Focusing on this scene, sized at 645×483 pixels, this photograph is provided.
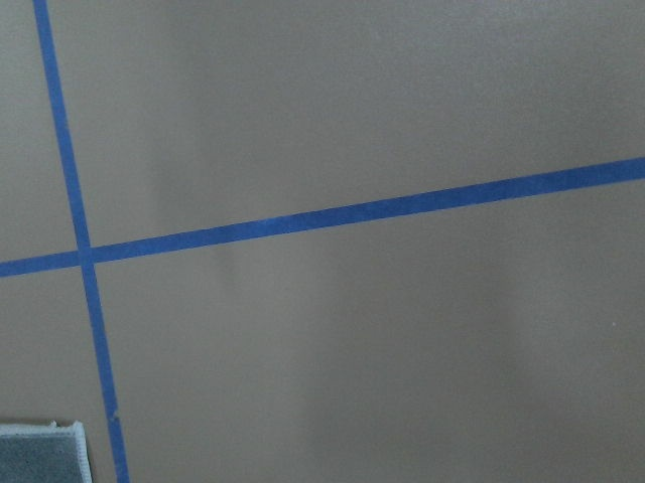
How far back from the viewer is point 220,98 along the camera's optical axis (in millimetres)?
270

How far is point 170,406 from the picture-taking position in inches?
11.27

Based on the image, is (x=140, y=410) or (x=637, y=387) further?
(x=140, y=410)

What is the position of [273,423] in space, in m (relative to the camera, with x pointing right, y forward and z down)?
(-0.028, 0.274, 0.107)

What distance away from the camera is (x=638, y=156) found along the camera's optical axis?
8.82 inches

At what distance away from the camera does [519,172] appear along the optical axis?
237 millimetres

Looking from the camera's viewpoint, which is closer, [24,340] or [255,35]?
[255,35]

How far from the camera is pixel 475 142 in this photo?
0.241 m

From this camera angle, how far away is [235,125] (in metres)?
0.269

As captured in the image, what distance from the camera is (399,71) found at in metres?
0.247

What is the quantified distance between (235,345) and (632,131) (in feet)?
0.777

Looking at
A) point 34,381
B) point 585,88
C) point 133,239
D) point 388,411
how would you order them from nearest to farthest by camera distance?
point 585,88 < point 388,411 < point 133,239 < point 34,381

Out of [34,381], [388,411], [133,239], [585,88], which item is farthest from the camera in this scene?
[34,381]

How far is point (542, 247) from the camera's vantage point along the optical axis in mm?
237

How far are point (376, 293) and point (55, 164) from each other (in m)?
0.217

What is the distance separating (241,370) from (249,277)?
56 millimetres

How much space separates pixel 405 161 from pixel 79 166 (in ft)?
0.662

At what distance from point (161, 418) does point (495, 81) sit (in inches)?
10.70

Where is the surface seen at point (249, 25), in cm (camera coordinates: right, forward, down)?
(-4.1, 26.4, -12.2)

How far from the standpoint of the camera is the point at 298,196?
0.863 feet

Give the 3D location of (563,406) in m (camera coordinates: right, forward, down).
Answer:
(0.124, 0.239, 0.085)

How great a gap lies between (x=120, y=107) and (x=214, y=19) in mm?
78

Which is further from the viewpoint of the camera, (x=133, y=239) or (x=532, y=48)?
(x=133, y=239)
